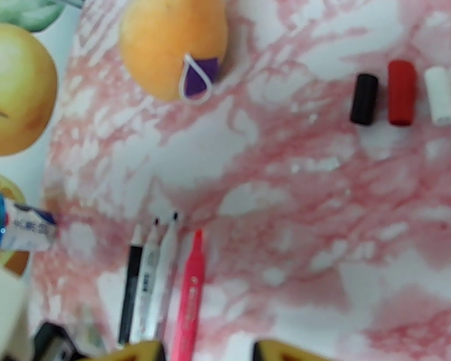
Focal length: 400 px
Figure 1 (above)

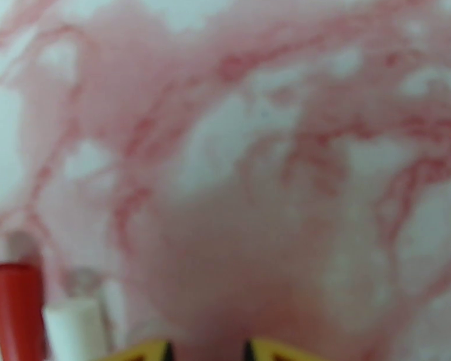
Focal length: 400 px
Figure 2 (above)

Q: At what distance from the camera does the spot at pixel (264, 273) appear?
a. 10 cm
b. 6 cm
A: a. 10 cm
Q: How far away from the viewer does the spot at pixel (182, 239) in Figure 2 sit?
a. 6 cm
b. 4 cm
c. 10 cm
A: c. 10 cm
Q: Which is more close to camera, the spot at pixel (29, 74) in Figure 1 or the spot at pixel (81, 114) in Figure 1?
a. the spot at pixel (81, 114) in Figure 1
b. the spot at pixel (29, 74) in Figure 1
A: a. the spot at pixel (81, 114) in Figure 1
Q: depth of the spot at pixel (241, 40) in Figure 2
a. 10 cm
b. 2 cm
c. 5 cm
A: a. 10 cm
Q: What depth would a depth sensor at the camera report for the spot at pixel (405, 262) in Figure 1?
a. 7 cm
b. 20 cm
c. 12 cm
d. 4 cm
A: b. 20 cm
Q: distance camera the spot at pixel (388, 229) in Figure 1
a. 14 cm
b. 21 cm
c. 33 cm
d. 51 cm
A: b. 21 cm
